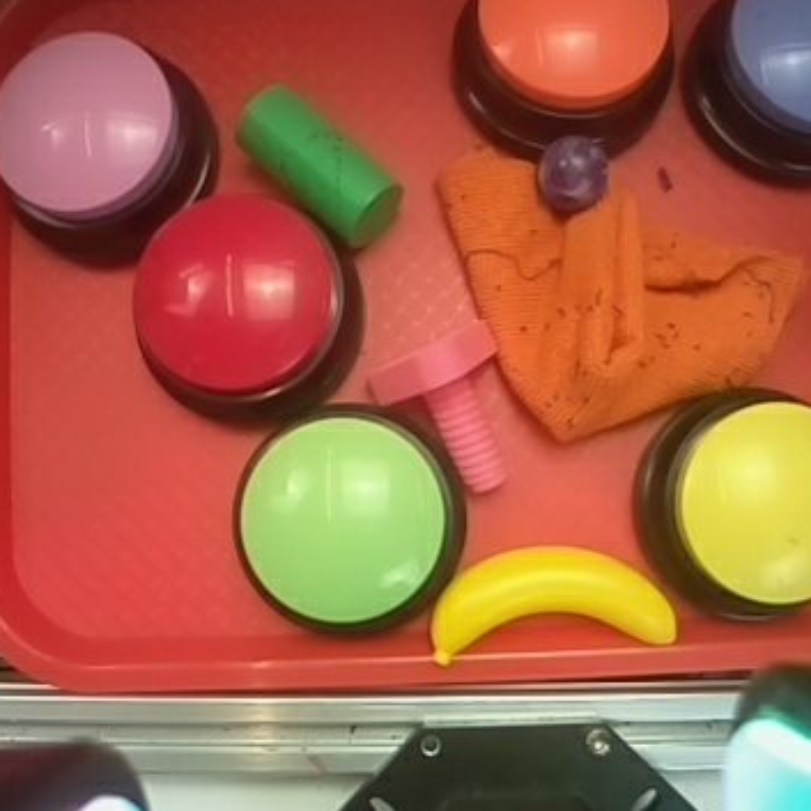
Operator: In the real world, how long is the green cylinder at pixel (318,161)?
Robot: 7cm
Operator: Edge to edge, how wide is the green cylinder at pixel (318,161)?
Robot: 3cm
Operator: So how far away from us is the green cylinder at pixel (318,161) in this picture?
Robot: 27cm
Operator: Q: distance between the banana at pixel (552,600) and the orange cloth at pixel (632,299)?
Robot: 11cm
Operator: How much distance lies between the purple button at pixel (805,51) and the small glossy dark purple ball at pixel (573,173), point to point?
Robot: 10cm
